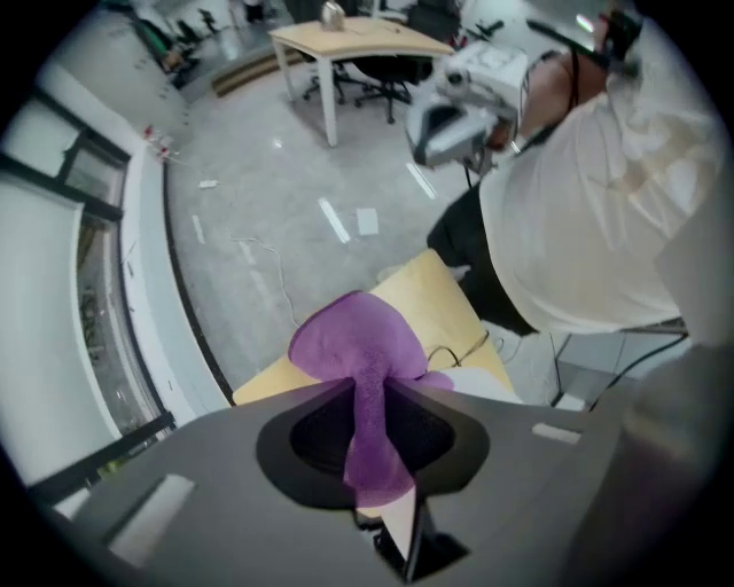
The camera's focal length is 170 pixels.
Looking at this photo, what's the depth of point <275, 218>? About 106.8 cm
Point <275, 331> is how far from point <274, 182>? About 108.2 cm
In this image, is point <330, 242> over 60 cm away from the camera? Yes
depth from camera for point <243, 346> About 102.5 cm
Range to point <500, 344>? About 117.8 cm
